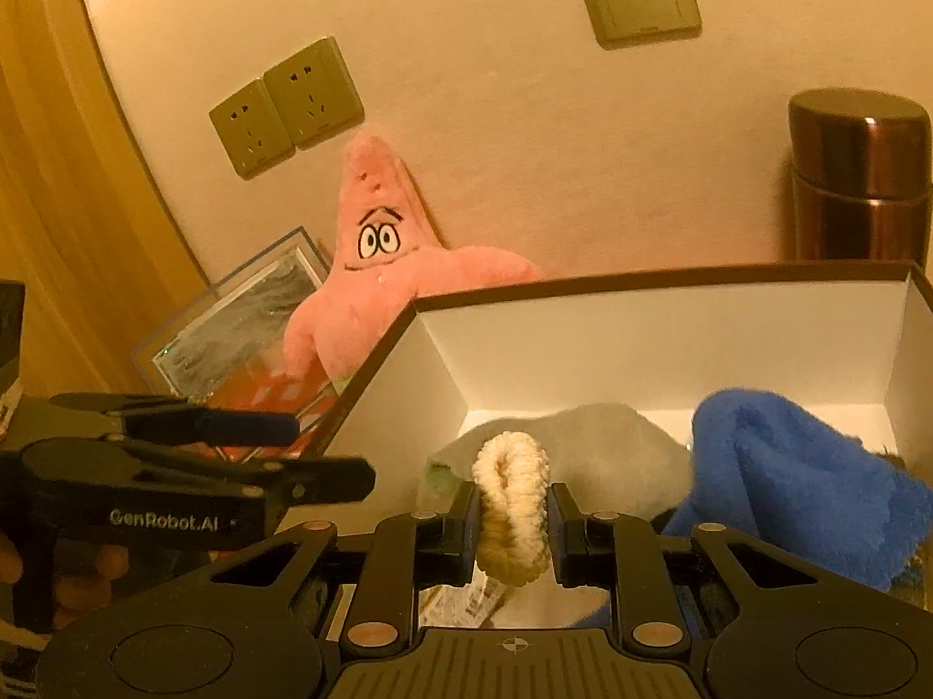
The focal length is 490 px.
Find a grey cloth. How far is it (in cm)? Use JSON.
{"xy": [607, 442], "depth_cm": 29.9}
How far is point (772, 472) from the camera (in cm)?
20.1
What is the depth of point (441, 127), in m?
0.381
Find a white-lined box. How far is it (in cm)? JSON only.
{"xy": [646, 332], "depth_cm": 30.2}
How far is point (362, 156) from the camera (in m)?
0.373
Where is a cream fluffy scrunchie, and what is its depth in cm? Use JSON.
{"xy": [513, 507], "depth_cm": 13.8}
